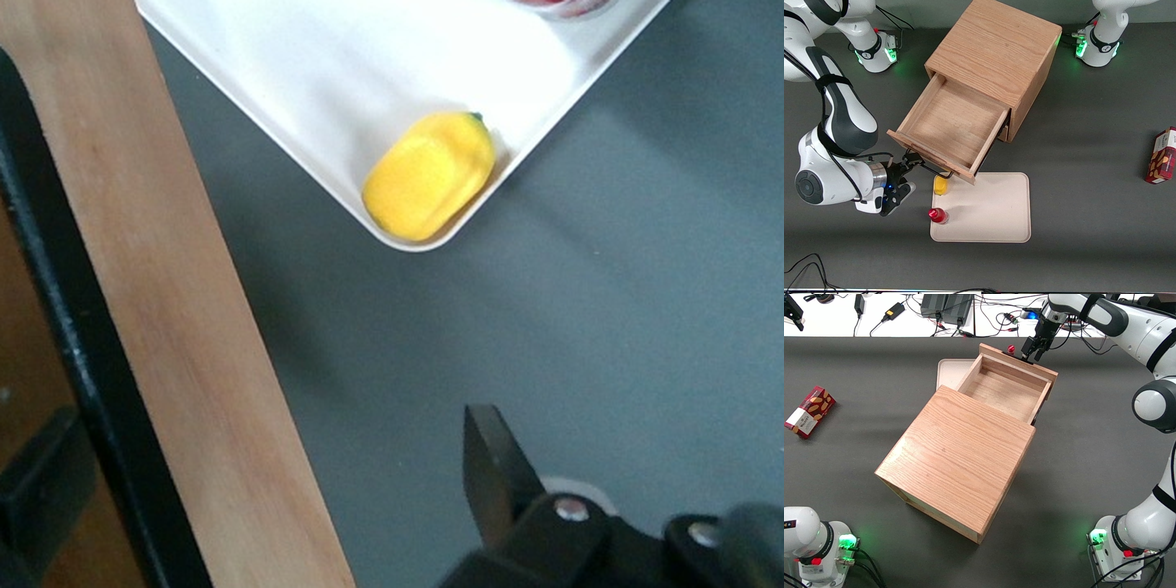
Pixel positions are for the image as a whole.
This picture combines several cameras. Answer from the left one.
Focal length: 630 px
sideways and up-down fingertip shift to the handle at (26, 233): left: 2.0 in, then up: 1.9 in
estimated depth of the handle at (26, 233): 5.2 in
